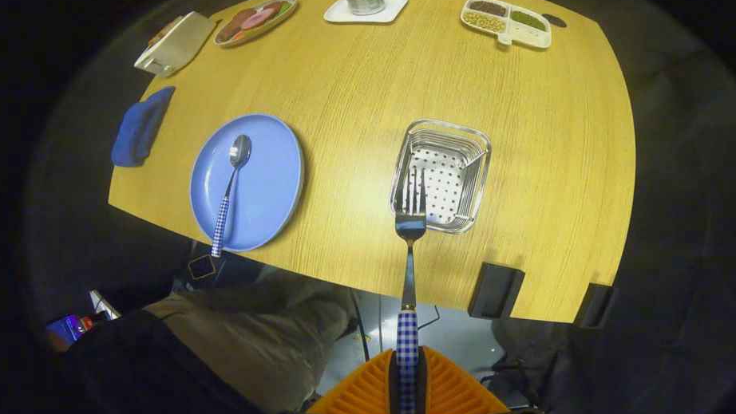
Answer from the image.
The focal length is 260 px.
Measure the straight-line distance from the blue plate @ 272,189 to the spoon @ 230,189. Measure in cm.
7.0 centimetres.
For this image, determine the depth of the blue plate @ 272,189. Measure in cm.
34.6 centimetres.
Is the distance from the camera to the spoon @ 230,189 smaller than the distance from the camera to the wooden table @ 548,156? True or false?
False.
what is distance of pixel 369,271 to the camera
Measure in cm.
32.4 centimetres.
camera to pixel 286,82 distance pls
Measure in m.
0.362 metres.
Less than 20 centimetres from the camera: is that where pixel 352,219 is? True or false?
False.
